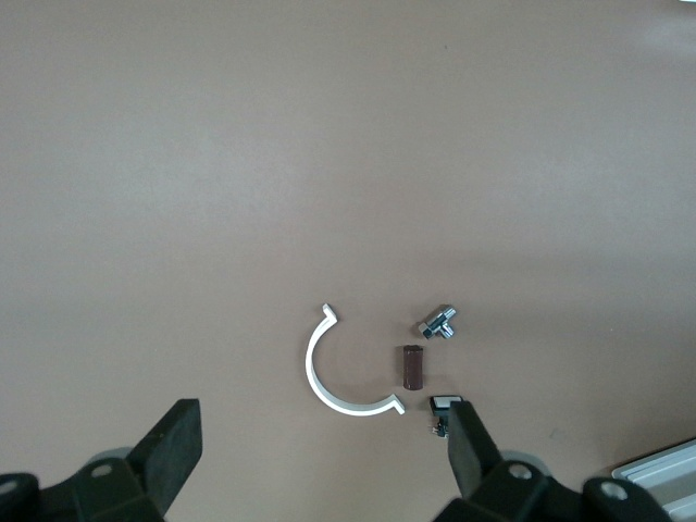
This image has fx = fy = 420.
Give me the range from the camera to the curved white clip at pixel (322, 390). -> 64 cm.
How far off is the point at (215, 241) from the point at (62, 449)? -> 41 cm.
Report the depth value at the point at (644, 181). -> 61 cm.
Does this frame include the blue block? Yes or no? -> No.
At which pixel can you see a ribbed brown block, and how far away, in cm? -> (411, 368), 62 cm
